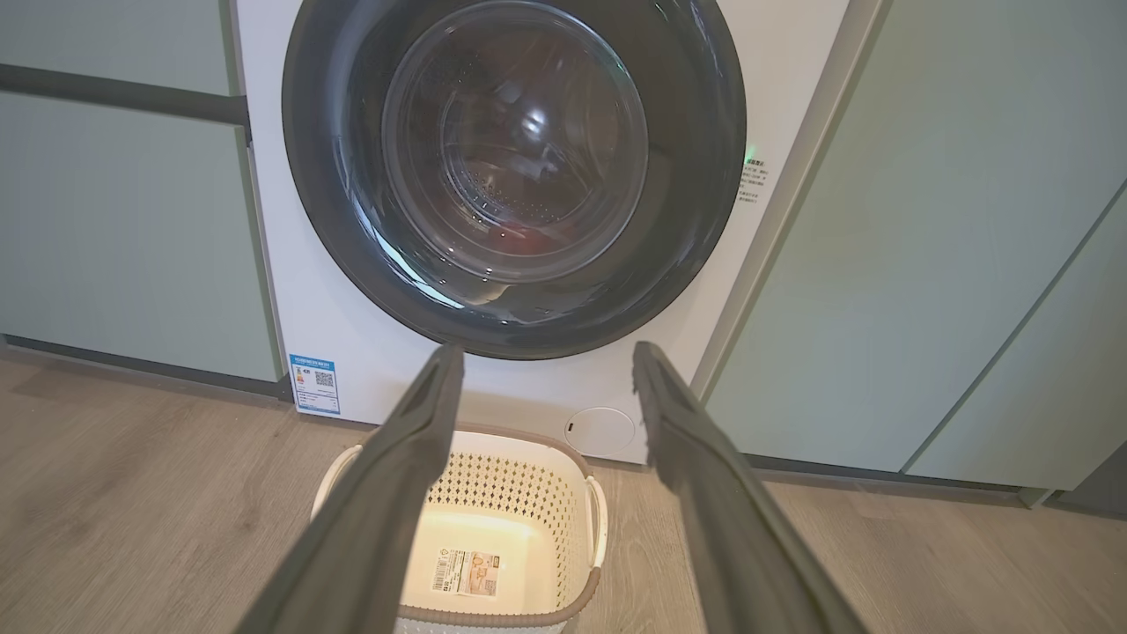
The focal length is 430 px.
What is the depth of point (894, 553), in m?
0.72
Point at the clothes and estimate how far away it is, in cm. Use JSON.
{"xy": [523, 235], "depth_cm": 56.3}
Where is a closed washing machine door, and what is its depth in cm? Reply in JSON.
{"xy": [515, 166], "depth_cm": 52.6}
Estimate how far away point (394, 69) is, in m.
0.46
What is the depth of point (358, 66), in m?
0.44
